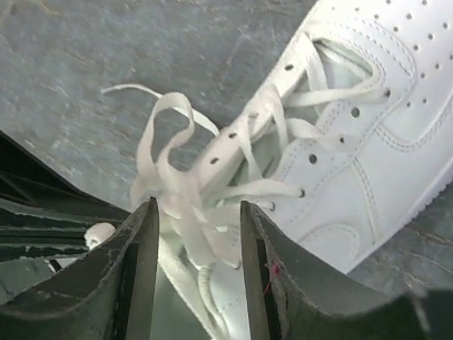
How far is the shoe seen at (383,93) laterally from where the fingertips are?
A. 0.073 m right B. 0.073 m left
A

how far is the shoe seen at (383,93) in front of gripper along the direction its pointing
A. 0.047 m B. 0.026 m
A

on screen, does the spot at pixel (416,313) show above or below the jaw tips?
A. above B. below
B

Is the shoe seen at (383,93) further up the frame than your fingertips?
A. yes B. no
A

